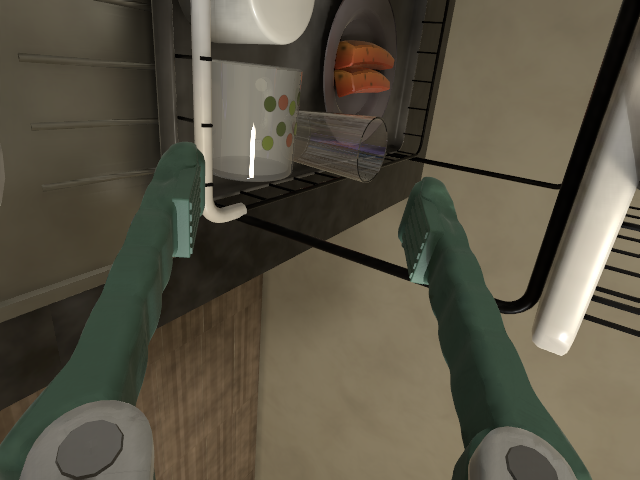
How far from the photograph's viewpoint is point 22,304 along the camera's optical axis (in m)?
0.262

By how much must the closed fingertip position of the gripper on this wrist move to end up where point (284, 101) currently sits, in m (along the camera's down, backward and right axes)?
(-0.085, -0.125, -0.021)

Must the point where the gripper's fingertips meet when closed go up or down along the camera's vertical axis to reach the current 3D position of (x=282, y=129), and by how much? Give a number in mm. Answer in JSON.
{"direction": "up", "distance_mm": 66}

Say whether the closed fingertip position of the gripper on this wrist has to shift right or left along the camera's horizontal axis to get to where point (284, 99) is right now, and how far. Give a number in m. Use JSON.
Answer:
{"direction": "left", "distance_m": 0.021}

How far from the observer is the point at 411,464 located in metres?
1.751

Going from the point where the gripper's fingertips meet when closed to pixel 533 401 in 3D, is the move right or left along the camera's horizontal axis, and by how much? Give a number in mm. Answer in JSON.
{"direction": "right", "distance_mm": 53}

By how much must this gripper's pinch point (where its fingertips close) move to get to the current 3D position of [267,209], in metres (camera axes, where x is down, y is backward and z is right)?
(-0.016, -0.284, -0.055)

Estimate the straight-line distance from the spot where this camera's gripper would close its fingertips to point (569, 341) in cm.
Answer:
14.8

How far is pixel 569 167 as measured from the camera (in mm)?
198

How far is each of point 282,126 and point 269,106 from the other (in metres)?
0.019

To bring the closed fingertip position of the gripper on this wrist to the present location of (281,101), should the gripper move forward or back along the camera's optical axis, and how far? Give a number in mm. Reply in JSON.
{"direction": "forward", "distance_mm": 123}

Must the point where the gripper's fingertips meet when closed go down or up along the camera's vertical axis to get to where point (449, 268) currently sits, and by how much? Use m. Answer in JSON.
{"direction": "down", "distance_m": 0.029}

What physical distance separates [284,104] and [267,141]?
3.0 cm

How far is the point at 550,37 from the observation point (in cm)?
106.8

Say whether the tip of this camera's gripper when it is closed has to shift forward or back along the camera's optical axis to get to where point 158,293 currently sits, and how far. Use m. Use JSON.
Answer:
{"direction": "back", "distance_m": 0.064}

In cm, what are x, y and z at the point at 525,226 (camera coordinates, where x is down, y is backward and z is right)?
(-4.2, -123.2, 63.3)

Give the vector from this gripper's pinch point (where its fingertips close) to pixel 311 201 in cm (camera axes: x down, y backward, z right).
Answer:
(-3.2, -36.0, -0.6)

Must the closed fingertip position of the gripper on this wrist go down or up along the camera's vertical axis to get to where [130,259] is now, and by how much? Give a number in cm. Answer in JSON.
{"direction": "down", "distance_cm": 2.4}

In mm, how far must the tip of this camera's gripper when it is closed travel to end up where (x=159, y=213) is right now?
68

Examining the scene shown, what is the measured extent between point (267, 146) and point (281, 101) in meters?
0.035
